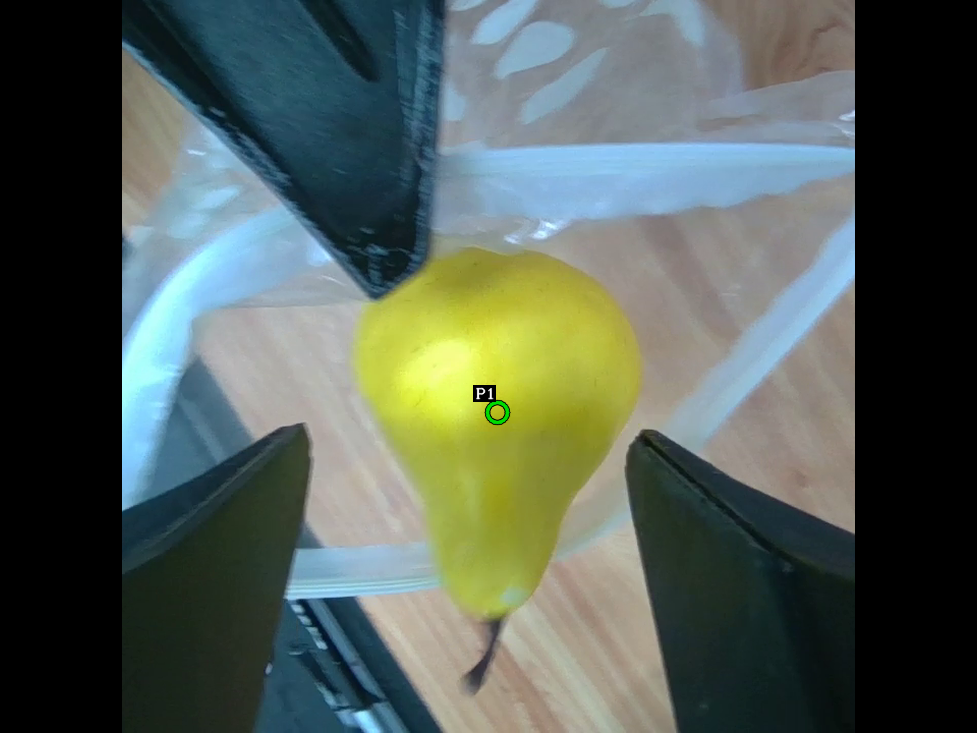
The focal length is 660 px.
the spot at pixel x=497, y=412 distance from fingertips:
10 mm.
